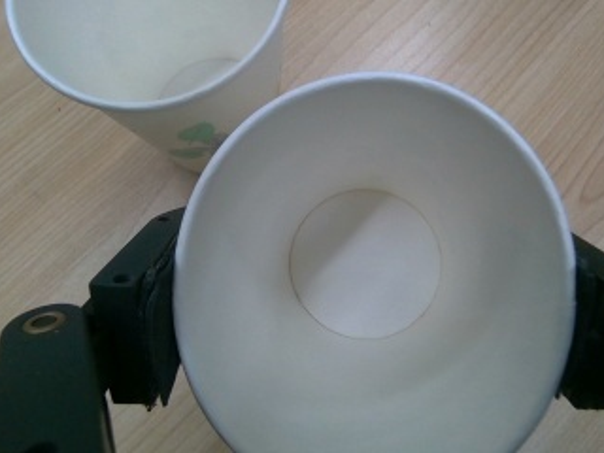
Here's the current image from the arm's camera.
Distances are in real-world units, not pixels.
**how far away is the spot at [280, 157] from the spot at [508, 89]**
5.4 in

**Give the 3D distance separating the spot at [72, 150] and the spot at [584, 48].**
I get 9.0 in.

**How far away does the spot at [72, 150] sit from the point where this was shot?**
It's 7.0 in away.

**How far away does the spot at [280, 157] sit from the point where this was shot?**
Close to 3.5 in.

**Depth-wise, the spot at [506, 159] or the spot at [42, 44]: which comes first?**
It looks like the spot at [506, 159] is nearer.

